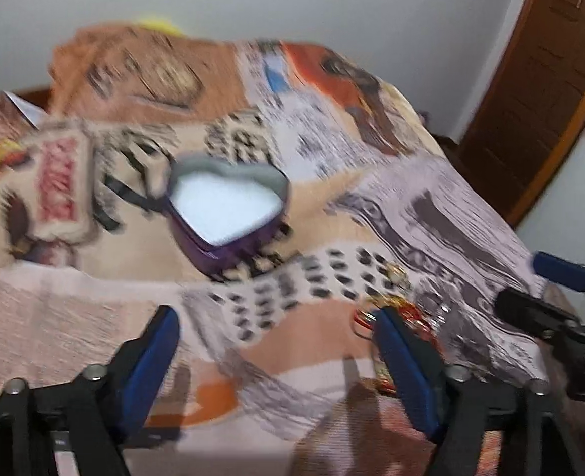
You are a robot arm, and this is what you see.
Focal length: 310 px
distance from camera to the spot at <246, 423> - 0.125 metres
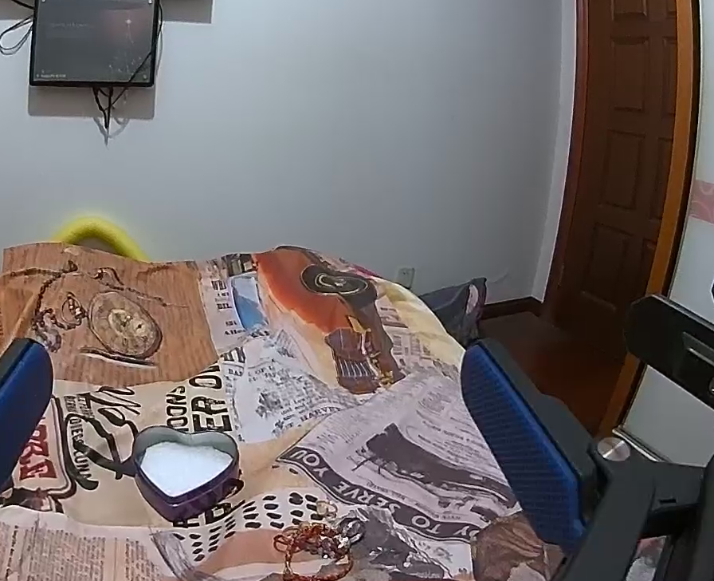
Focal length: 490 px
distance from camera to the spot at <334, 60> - 1.584 metres
